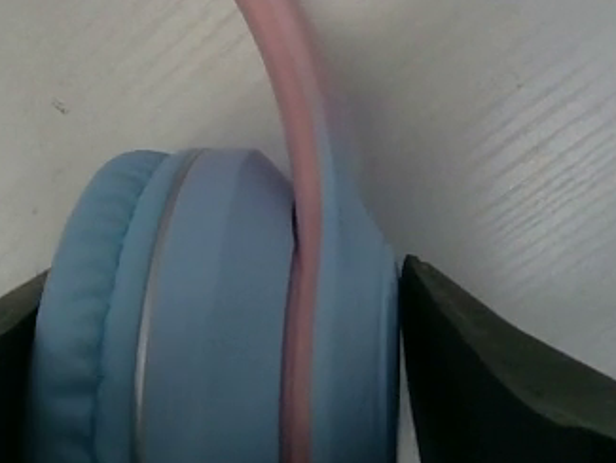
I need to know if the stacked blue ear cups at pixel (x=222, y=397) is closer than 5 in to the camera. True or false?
True

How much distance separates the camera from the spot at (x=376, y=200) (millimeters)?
Roughly 166 mm from the viewpoint.

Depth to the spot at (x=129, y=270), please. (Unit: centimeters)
The spot at (x=129, y=270) sits about 10.7 cm away.

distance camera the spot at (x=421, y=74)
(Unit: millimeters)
158 mm from the camera.

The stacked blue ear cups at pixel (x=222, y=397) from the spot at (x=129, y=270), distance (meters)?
That's roughly 0.023 m.

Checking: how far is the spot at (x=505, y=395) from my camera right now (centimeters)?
The depth is 8.7 cm.

